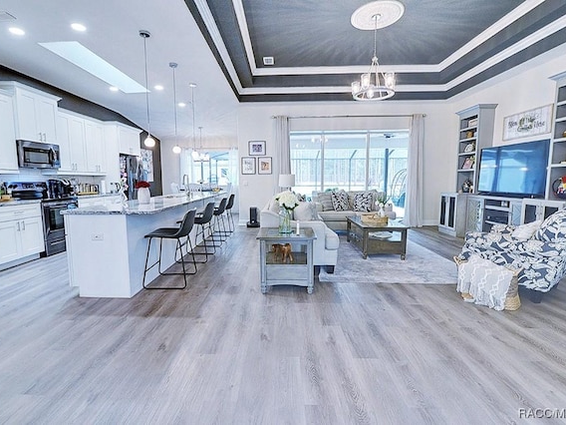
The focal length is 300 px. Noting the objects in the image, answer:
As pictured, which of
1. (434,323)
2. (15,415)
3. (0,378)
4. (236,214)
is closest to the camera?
(15,415)

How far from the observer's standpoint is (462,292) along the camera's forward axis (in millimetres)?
3149

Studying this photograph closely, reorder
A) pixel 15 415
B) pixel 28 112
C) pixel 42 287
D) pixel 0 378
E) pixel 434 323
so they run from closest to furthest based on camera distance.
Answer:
pixel 15 415
pixel 0 378
pixel 434 323
pixel 42 287
pixel 28 112

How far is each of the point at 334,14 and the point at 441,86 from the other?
400cm

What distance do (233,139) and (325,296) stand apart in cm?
824

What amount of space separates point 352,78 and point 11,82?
6220 millimetres

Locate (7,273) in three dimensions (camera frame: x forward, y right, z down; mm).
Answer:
(3754, -3635, 809)

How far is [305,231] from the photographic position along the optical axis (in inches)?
133

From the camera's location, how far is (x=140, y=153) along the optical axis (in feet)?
26.4

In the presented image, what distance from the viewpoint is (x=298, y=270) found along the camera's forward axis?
3.23 metres

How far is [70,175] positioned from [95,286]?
3.89 m

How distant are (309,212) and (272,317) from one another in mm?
1764

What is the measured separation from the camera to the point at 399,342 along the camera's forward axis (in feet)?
7.51

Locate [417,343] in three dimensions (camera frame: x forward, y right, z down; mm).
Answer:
(2277, 1010, 993)

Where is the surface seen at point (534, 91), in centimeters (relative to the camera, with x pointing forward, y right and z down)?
(512, 421, -203)

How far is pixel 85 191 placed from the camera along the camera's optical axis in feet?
19.9

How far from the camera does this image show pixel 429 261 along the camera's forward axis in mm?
4390

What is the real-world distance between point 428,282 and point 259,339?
2.29 meters

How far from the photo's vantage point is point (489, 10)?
430 cm

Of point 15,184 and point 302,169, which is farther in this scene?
point 302,169

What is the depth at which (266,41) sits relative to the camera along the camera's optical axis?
5.13m

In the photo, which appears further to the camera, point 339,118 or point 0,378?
point 339,118

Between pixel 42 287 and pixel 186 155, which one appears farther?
pixel 186 155
